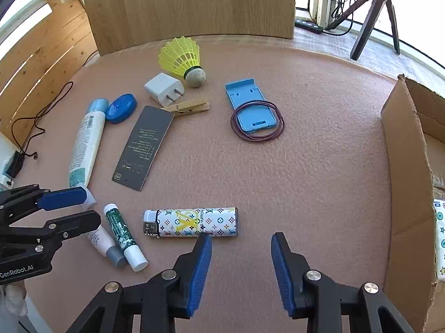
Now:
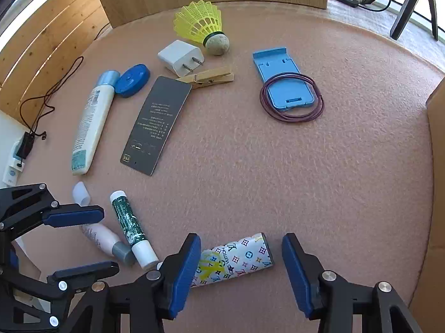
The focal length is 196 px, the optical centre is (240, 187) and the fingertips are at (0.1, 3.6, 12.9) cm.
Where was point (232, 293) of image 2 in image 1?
[215, 287]
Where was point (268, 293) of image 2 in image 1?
[246, 284]
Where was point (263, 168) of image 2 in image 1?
[235, 180]
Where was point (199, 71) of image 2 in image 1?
[180, 101]
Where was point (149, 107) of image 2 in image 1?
[138, 132]
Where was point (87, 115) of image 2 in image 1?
[83, 137]
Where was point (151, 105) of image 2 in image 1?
[139, 131]
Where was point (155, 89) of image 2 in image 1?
[142, 116]
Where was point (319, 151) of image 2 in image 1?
[281, 163]
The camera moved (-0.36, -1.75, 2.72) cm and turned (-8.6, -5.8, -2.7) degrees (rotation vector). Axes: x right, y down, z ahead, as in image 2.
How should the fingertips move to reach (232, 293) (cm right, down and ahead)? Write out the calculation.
In image 1: (215, 287)
Lens distortion: significant, but it mostly cancels in the depth
With the camera's turn undone = (215, 287) rotated by (8.6, 5.8, 2.7) degrees = (232, 251)
Disparity in y = 251 − 293 = -42 px
Pixels from centre = 251 − 187 = 64 px
Depth = (focal length × move down − pixels from centre × move ahead) ÷ disparity = (196 × (-1.75) − 64 × 2.72) ÷ (-42) = (-343 − 174.08) ÷ (-42) = -517.08 ÷ (-42) = 12.3 cm
Right of the camera ≈ -0.6 cm
Down from the camera ≈ 7.5 cm
From the fingertips = (right, down, depth) − fingertips = (-0.6, 7.5, 12.3) − (0.1, 3.6, 12.9) = (-0.7, 3.9, -0.6) cm
Is that point where the fingertips would close? no
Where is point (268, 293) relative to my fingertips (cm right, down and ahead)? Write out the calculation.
In image 1: (246, 284)
Lens distortion: too large to triangulate
Depth ≈ 11.6 cm
Right of the camera ≈ 1.9 cm
Down from the camera ≈ 7.1 cm
From the fingertips = (right, down, depth) − fingertips = (1.9, 7.1, 11.6) − (0.1, 3.6, 12.9) = (1.8, 3.5, -1.3) cm
Is that point where the fingertips would close? no
